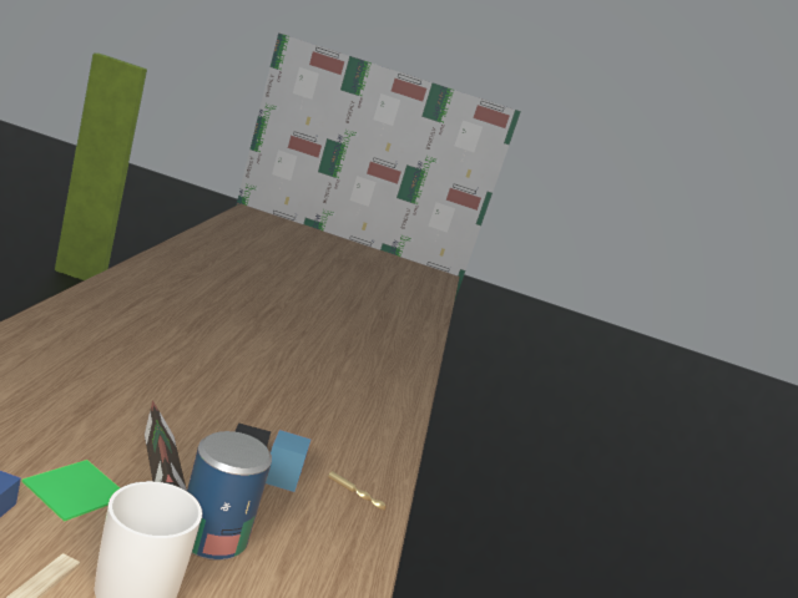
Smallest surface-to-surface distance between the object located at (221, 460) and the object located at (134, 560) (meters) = 0.008
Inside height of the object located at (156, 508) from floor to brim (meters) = 0.087
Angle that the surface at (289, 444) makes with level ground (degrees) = 2
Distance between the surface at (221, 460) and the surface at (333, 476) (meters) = 0.253
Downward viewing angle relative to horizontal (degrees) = 17
